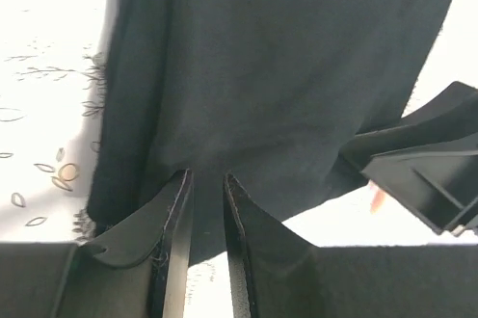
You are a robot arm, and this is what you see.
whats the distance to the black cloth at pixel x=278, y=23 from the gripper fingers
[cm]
8.0 cm.
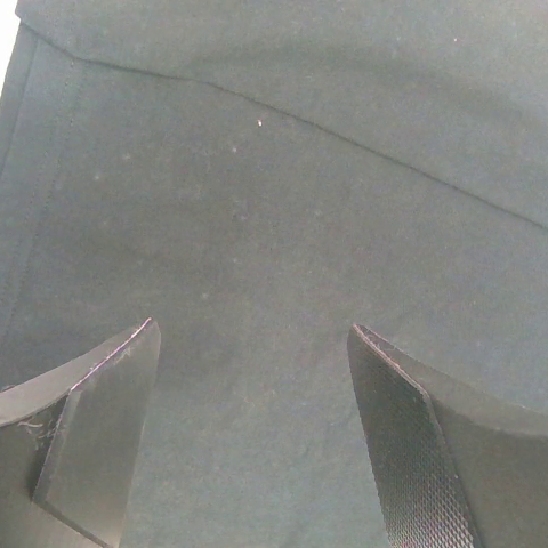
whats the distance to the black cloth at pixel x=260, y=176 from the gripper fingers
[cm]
8.9 cm.
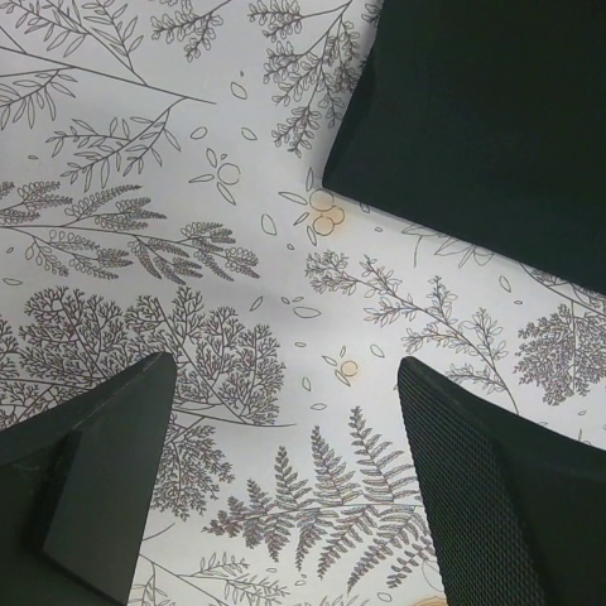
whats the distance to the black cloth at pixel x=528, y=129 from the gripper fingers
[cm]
13.7 cm.
